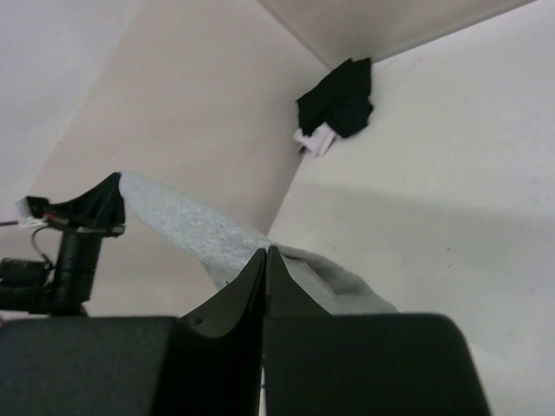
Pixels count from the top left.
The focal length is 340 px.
The surface at x=140, y=106 is more remote from the camera than the surface at x=539, y=74 by 28.8 centimeters.
The surface at x=140, y=106 and the surface at x=438, y=180 sit about 68.2 centimeters from each other.
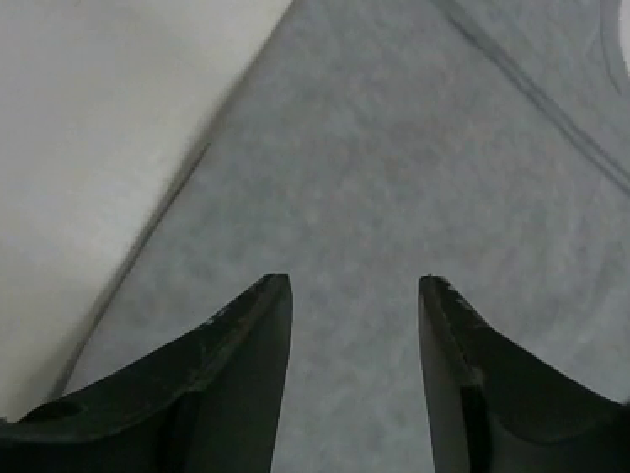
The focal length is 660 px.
The surface at x=54, y=303 and the surface at x=280, y=379 sit about 10.0 centimeters from each other.
